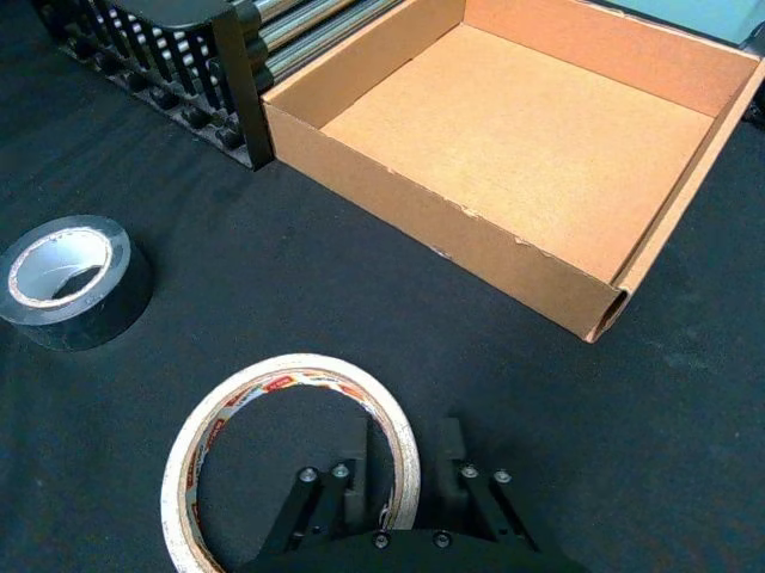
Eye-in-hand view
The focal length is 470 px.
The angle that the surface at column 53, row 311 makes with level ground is 5°.
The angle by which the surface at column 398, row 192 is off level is 90°.
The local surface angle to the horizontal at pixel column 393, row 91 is 0°.
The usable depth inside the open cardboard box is 3.8cm.
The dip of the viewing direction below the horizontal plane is 56°.
